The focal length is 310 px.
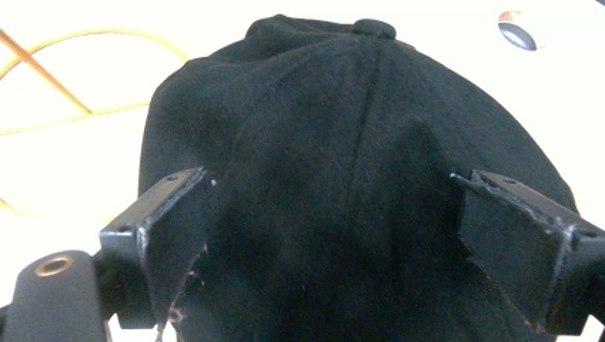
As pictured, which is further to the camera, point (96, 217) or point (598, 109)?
point (598, 109)

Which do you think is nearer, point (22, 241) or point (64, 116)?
point (22, 241)

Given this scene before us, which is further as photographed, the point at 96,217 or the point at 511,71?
the point at 511,71

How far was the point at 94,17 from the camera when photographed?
248 millimetres

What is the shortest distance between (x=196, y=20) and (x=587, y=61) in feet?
1.120

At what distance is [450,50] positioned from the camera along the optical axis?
0.867ft

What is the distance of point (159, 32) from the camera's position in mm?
249

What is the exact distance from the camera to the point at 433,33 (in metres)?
0.269

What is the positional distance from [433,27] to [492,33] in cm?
5.5

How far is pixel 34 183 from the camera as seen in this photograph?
0.662 feet

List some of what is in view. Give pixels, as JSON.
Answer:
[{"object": "black cap", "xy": [357, 177]}]

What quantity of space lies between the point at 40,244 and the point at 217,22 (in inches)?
8.00

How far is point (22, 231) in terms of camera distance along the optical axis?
0.191 m

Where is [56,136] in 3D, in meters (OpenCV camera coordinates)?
(-0.170, -0.024, 0.213)

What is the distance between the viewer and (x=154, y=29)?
24.9cm

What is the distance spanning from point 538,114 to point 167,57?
0.300m

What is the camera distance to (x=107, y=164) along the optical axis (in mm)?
209

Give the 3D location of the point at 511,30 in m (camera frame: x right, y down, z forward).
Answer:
(0.189, -0.127, 0.278)
